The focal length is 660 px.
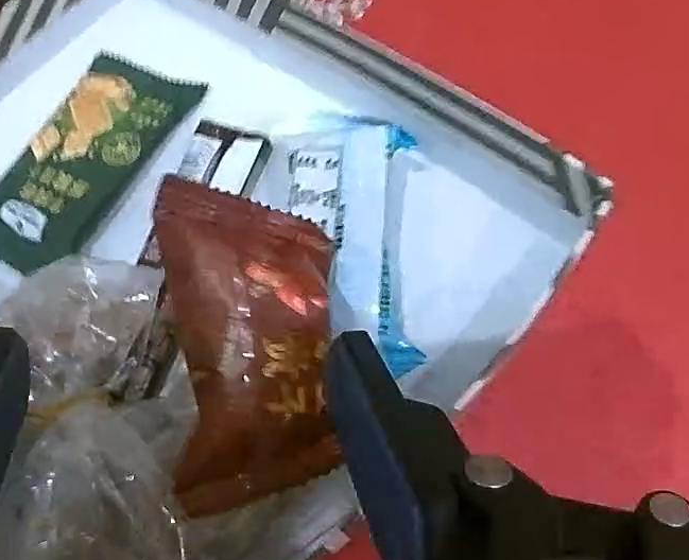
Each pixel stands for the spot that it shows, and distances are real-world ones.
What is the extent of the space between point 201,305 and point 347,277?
0.046 m

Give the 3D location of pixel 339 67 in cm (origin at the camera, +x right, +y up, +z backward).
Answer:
(0.0, 6.8, -20.5)

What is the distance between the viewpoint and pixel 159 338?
0.538 ft

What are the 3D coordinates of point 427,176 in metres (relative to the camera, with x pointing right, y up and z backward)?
(0.027, 0.032, -0.204)

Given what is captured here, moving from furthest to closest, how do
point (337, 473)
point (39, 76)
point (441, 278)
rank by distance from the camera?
point (39, 76)
point (441, 278)
point (337, 473)

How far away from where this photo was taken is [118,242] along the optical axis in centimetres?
20.6

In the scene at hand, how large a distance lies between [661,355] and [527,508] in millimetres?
122

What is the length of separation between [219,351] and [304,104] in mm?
118

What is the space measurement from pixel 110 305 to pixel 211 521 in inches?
2.46

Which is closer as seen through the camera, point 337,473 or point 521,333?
point 521,333

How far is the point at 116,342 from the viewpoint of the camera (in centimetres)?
15.9

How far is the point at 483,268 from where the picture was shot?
19.1 centimetres

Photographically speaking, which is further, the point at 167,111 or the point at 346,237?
the point at 167,111

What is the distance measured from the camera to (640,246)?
193 millimetres

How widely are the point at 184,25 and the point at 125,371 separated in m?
0.154

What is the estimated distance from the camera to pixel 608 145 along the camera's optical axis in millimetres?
209

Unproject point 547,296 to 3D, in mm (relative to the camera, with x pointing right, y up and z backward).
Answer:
(49, -5, -151)

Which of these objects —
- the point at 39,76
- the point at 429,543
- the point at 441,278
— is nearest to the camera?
the point at 429,543

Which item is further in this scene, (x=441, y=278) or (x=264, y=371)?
(x=441, y=278)

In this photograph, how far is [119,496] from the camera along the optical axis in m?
0.136

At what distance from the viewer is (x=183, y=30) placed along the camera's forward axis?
0.244 m

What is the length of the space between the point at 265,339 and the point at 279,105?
0.115m

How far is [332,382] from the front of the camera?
0.121 metres
